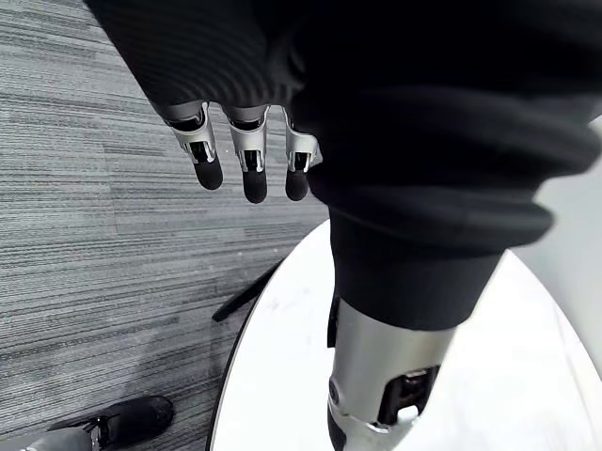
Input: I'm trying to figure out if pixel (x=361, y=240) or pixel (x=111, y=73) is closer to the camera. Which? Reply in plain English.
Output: Pixel (x=361, y=240) and pixel (x=111, y=73) differ in depth, and the closer of them is pixel (x=361, y=240).
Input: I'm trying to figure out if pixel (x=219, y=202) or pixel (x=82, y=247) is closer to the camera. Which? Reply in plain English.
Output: Pixel (x=219, y=202) and pixel (x=82, y=247) differ in depth, and the closer of them is pixel (x=82, y=247).
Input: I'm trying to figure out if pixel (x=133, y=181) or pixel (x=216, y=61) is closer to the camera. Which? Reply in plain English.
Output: Pixel (x=133, y=181) and pixel (x=216, y=61) differ in depth, and the closer of them is pixel (x=216, y=61).
